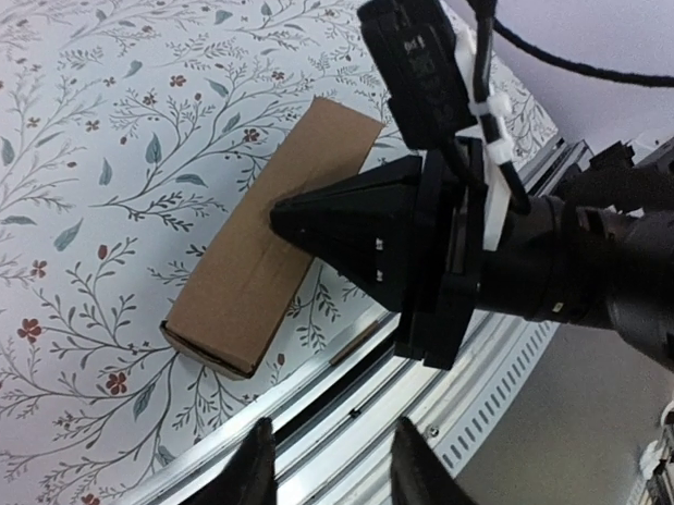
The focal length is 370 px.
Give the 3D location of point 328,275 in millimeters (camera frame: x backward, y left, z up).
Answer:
(-301, 7, -19)

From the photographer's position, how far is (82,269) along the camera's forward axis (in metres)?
0.229

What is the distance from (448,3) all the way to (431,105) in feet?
2.208

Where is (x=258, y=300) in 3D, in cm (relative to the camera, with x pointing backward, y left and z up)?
(-17.6, 3.8, -2.3)

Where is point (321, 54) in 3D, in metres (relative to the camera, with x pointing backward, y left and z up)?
(-0.391, 0.017, 0.230)

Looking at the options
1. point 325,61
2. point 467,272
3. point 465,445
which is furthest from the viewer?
point 325,61

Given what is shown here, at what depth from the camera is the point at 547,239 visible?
0.438 ft

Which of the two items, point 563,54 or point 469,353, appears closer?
point 469,353

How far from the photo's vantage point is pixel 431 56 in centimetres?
9.6

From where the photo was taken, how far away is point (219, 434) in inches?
9.05

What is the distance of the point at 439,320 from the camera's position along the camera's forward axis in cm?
13.1

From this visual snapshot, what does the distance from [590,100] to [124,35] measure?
0.722 m

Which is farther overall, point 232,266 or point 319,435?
point 319,435

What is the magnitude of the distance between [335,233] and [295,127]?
8.3 centimetres

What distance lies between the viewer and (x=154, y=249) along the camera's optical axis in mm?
255

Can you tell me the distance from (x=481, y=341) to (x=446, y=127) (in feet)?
0.911

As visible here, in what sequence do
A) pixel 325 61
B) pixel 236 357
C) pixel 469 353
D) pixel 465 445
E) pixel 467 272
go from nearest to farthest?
pixel 467 272 → pixel 236 357 → pixel 465 445 → pixel 469 353 → pixel 325 61

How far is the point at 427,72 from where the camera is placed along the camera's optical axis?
0.099 meters

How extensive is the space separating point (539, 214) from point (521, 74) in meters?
0.601

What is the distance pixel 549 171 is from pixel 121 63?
57.6 cm

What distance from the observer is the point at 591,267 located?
127 mm

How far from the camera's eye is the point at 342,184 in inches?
6.75

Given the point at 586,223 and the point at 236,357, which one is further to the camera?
the point at 236,357
